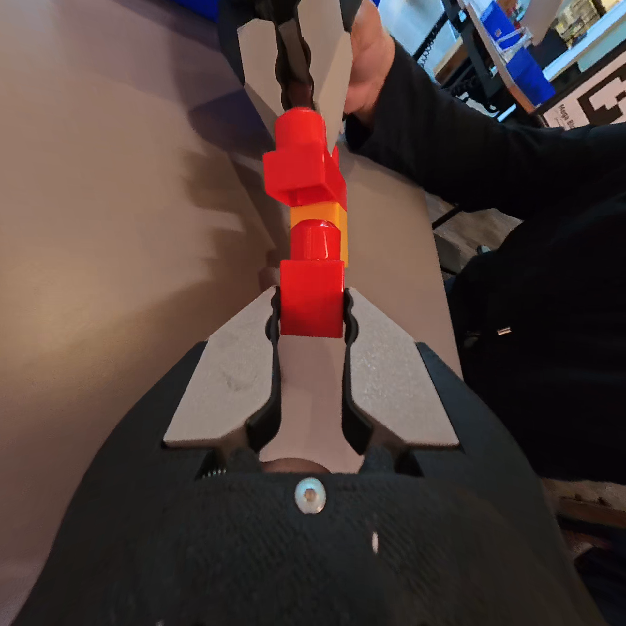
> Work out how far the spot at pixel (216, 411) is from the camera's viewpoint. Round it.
From where the picture was taken, the spot at pixel (216, 411) is about 7 centimetres away.
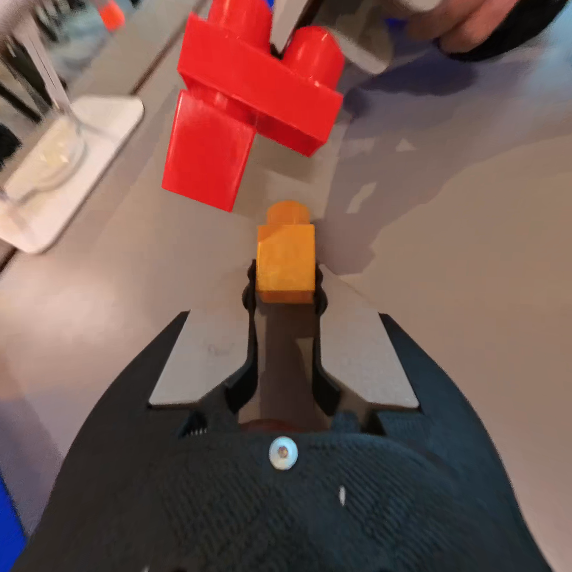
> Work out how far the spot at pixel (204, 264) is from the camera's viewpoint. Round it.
From where the picture was taken, the spot at pixel (204, 264) is about 20 centimetres away.
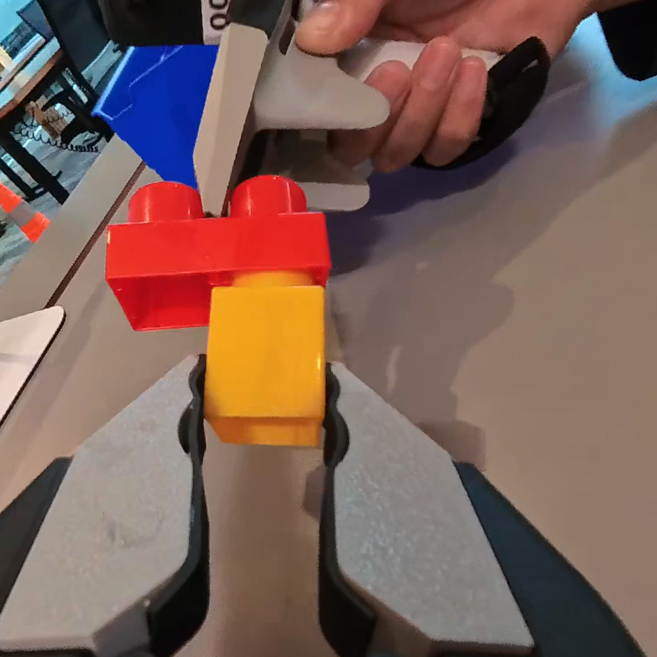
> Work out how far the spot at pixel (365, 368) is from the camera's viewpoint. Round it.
From where the picture was taken, the spot at pixel (365, 368) is about 22 centimetres away.
